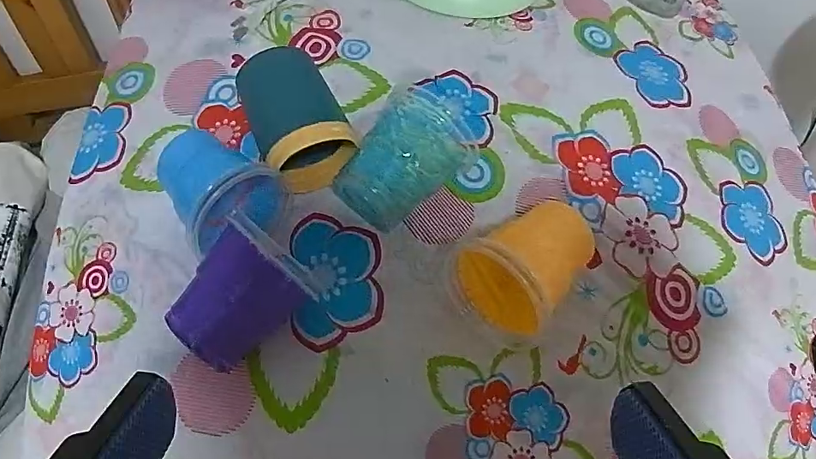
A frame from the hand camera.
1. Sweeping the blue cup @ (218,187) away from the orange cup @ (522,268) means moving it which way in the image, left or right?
Left.
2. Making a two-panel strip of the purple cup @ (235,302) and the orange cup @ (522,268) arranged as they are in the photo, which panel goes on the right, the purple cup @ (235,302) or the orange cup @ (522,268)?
The orange cup.
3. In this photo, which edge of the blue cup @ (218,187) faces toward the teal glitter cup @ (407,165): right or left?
Right.
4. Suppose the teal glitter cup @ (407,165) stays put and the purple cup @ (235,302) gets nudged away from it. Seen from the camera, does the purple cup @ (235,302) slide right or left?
Left.
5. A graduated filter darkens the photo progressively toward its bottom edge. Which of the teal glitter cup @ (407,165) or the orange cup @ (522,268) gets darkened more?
The orange cup.
